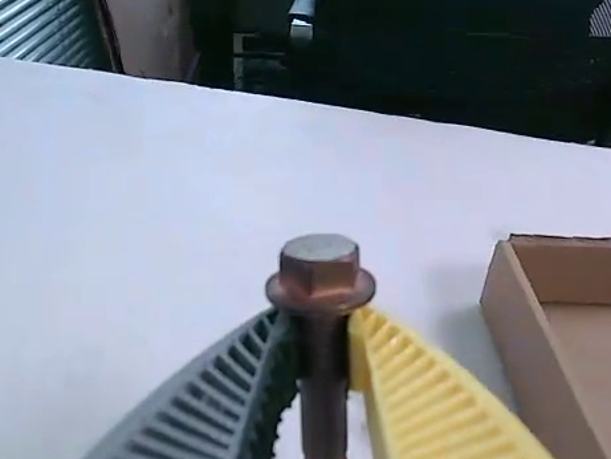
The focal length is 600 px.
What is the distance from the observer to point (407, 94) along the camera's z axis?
745mm

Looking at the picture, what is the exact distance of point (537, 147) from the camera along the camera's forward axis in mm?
429

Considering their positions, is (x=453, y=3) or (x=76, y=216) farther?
(x=453, y=3)

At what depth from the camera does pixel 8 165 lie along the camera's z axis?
0.35 m

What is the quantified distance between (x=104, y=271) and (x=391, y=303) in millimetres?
140

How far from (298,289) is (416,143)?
320 millimetres

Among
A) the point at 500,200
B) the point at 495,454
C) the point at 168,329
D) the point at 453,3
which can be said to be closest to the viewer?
the point at 495,454

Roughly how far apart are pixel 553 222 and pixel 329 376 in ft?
0.93

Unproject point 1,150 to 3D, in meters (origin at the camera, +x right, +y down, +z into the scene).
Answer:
(-0.180, -0.047, 0.366)

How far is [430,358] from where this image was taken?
104mm

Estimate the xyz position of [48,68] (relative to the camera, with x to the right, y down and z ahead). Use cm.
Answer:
(-19.0, -12.0, 45.3)

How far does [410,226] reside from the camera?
34.5cm

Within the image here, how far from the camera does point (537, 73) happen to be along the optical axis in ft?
2.35

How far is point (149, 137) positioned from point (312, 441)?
30.3 cm

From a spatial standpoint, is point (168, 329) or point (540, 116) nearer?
point (168, 329)

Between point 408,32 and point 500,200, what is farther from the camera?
point 408,32

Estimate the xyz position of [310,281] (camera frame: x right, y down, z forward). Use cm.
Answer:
(0.1, 1.0, 11.4)

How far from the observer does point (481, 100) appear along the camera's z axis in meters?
0.74

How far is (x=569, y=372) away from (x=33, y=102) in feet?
1.20

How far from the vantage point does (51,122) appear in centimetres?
39.5

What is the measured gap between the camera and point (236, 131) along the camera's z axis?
408 mm

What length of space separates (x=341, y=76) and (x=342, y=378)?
65.7 cm

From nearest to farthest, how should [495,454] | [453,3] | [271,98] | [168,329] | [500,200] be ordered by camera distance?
1. [495,454]
2. [168,329]
3. [500,200]
4. [271,98]
5. [453,3]
